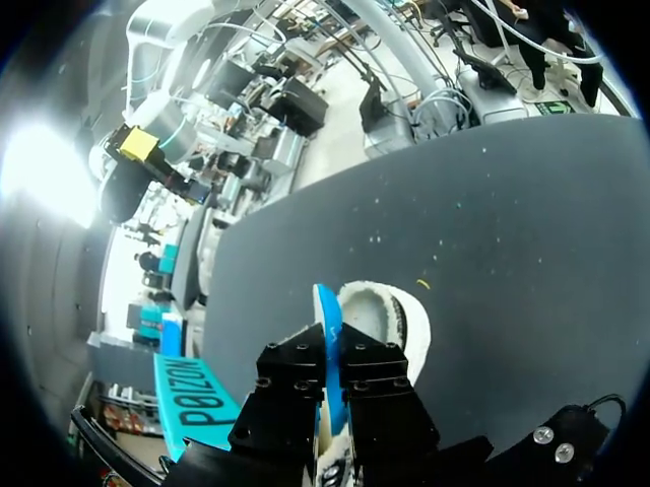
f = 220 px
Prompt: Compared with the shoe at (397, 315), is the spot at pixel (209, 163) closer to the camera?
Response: no

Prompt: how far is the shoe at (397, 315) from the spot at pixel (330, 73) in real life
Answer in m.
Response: roughly 3.503 m

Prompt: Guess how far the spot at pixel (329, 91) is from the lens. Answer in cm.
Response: 213.4 cm from the camera.

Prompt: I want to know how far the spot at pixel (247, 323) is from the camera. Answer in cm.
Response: 34.6 cm, roughly.

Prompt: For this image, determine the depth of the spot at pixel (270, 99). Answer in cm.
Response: Looks like 167.3 cm.

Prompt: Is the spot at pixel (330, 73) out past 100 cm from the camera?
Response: yes

